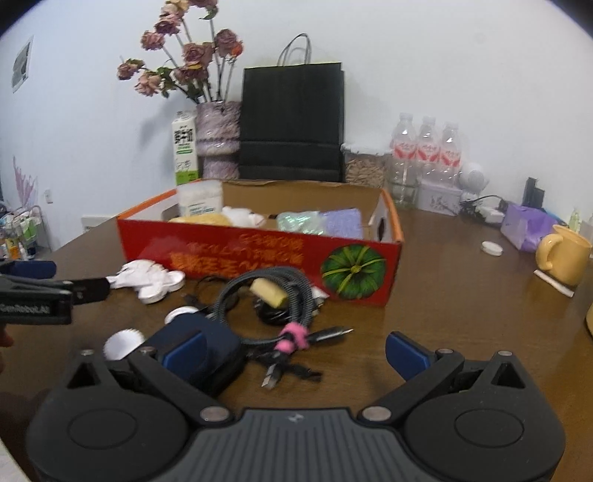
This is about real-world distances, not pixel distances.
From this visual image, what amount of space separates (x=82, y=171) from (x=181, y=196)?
1.073 m

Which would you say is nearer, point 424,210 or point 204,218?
point 204,218

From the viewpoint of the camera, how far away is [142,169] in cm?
86.3

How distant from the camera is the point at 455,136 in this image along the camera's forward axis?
1.843ft

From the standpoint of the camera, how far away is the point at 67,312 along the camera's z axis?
0.432 feet

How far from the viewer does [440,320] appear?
245 mm

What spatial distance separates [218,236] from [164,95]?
57.6cm

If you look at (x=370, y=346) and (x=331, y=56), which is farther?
(x=331, y=56)

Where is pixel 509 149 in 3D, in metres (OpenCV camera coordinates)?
(0.590, -0.328, 0.546)

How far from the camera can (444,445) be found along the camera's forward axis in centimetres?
4.1

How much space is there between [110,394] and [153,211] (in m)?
0.354

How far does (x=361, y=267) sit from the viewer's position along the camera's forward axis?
244 millimetres

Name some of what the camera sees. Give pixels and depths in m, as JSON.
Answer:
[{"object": "dark blue case", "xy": [215, 352], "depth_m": 0.172}]

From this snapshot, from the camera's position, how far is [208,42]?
45.4 centimetres

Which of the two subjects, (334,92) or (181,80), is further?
(181,80)

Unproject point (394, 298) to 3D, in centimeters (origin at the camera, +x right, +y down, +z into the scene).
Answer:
(10.3, 3.3, 27.9)

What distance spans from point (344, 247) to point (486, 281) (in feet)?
0.750

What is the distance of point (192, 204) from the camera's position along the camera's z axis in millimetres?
360
